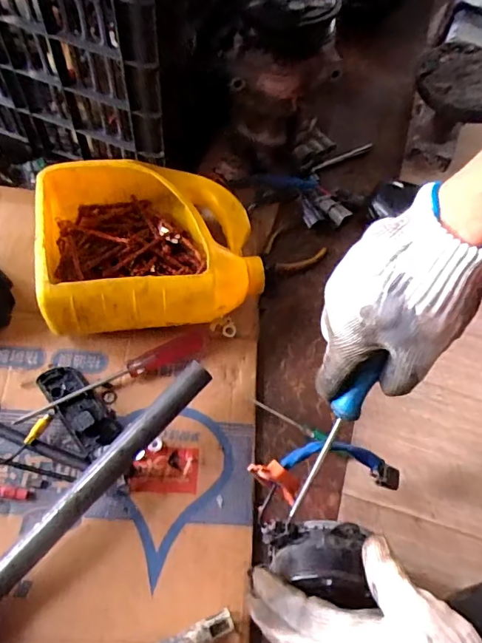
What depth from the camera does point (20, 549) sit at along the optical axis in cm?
38.9

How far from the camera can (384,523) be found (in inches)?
18.17

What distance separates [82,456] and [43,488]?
0.044 meters

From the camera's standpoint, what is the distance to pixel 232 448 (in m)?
0.466

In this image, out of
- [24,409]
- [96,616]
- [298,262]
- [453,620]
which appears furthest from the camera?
[298,262]

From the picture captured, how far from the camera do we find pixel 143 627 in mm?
398

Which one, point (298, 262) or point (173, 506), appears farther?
point (298, 262)

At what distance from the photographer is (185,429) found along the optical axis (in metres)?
0.479

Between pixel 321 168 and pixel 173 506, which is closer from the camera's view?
pixel 173 506

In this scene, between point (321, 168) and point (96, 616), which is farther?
point (321, 168)

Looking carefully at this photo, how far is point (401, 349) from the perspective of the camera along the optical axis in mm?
289

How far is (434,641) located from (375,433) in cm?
23.5

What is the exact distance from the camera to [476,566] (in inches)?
17.81

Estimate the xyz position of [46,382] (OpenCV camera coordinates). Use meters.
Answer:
(-0.197, 0.062, 0.480)

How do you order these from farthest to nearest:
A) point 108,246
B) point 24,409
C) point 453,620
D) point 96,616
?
point 108,246, point 24,409, point 96,616, point 453,620

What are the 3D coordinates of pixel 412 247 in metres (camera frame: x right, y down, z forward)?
(0.096, -0.041, 0.267)

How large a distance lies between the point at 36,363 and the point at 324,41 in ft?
1.545

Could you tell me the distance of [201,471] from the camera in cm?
46.1

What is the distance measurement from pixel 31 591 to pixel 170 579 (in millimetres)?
118

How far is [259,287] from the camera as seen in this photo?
0.516 meters

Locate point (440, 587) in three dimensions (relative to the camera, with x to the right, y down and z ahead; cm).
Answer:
(18.4, 24.6, 43.8)

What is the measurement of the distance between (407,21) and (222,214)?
642 millimetres

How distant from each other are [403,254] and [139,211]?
1.232ft
